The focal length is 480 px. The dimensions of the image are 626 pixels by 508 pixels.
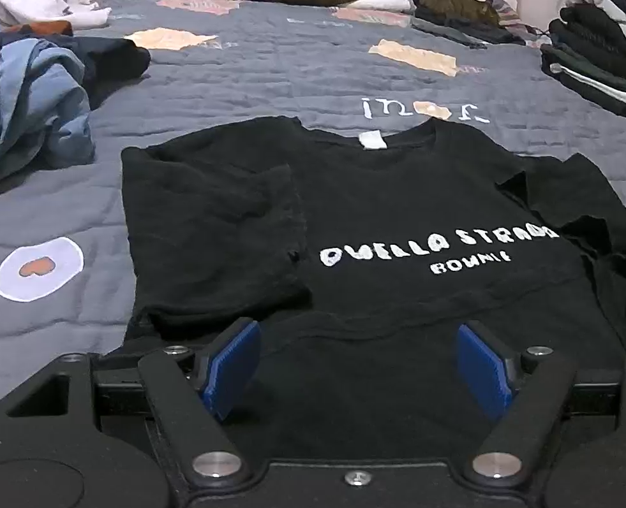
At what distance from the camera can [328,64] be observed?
802 millimetres

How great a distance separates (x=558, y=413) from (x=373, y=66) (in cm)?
87.2

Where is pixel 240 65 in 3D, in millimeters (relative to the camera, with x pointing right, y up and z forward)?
(-125, 311, 745)

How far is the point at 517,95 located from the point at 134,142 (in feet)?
2.23

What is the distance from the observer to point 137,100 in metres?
0.57

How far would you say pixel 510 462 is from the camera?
0.06 m

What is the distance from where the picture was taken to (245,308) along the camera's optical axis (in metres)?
0.27

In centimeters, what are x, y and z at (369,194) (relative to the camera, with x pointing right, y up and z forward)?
(4.8, 5.1, 40.9)

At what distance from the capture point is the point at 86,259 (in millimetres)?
312

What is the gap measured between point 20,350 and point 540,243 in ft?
1.30

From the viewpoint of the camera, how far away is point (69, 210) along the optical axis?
35.9 cm

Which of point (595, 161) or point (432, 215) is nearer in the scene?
point (432, 215)

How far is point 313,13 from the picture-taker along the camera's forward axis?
1305mm

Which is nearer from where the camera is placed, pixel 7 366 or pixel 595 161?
pixel 7 366

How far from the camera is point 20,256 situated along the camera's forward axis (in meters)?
0.30

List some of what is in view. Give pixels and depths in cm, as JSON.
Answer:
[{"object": "black t-shirt", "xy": [409, 251], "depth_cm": 35.3}]

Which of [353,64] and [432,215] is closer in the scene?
[432,215]

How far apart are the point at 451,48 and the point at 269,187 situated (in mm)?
975
